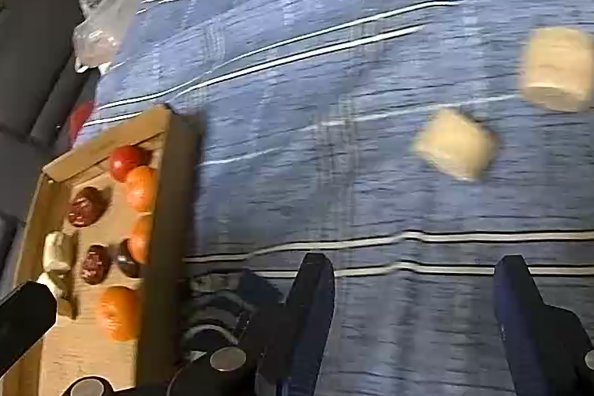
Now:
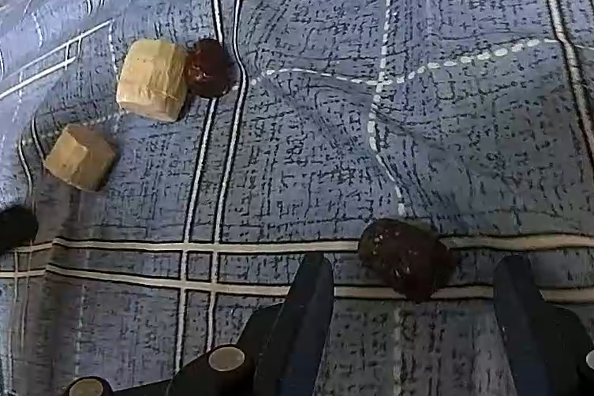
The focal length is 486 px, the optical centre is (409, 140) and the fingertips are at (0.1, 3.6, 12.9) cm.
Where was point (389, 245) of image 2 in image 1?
out of view
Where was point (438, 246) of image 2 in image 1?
out of view
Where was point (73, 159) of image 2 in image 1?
[474, 144]
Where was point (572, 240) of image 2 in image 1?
out of view
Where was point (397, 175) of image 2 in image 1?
out of view
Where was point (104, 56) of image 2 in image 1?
[461, 38]
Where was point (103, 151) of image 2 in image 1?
[488, 137]
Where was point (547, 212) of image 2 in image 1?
out of view
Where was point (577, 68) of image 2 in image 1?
out of view
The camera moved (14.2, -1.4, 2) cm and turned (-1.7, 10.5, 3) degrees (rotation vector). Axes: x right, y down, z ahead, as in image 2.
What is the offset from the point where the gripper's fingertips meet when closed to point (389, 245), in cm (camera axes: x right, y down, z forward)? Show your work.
Same point in image 1: out of view, so can't triangulate
Depth ≈ 13.1 cm
Right of the camera = (x - centre x) · depth / focal length = (389 - 409) · 13.1 / 486 = -0.5 cm
Down from the camera = (y - centre y) · depth / focal length = (245 - 140) · 13.1 / 486 = 2.8 cm
Offset = (right, down, depth) - fingertips = (-0.5, 2.8, 13.1) - (0.1, 3.6, 12.9) = (-0.6, -0.8, 0.2) cm
Is that point where the fingertips would close? yes
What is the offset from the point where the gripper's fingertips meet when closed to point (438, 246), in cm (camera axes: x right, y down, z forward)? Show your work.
Same point in image 1: out of view, so can't triangulate
Depth ≈ 13.0 cm
Right of the camera = (x - centre x) · depth / focal length = (438 - 409) · 13.0 / 486 = 0.8 cm
Down from the camera = (y - centre y) · depth / focal length = (246 - 140) · 13.0 / 486 = 2.8 cm
Offset = (right, down, depth) - fingertips = (0.8, 2.8, 13.0) - (0.1, 3.6, 12.9) = (0.7, -0.8, 0.1) cm
Is that point where the fingertips would close? yes
